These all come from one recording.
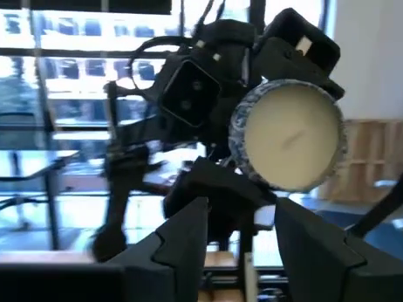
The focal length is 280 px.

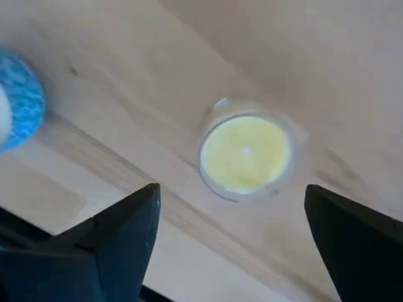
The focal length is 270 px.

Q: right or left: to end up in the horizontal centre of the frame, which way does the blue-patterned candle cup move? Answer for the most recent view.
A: Right.
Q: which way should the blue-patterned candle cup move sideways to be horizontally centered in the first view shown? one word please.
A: Left.
